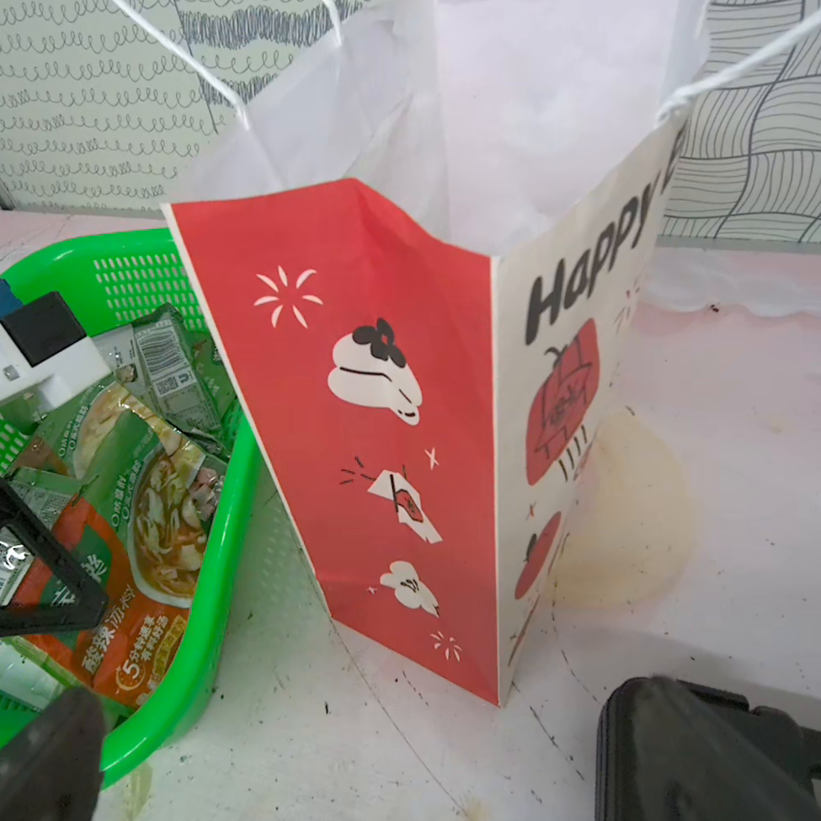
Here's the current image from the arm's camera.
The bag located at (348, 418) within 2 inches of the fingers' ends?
no
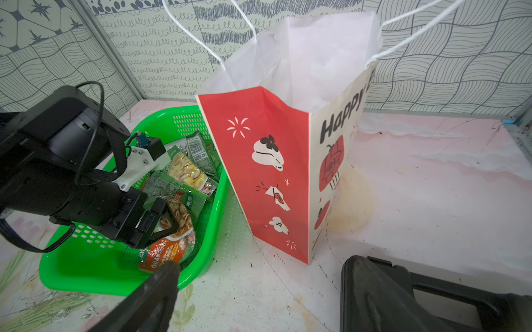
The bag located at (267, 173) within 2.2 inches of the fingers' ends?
no
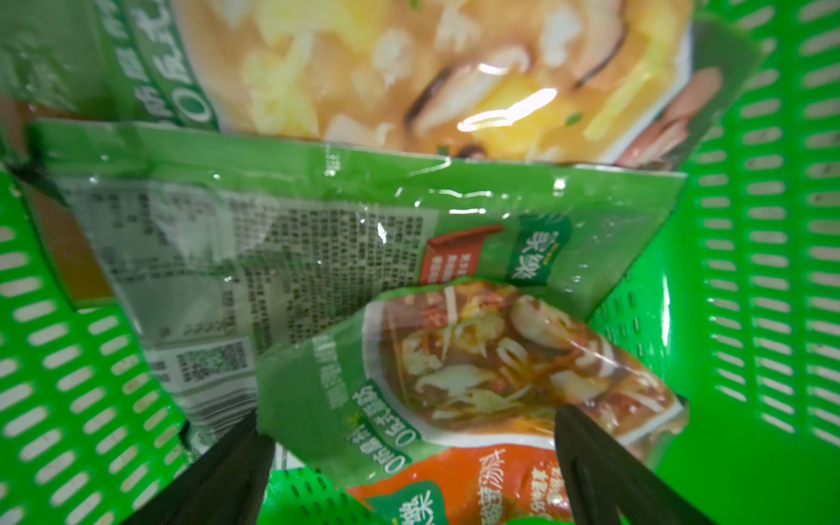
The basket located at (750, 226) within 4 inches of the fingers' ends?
no
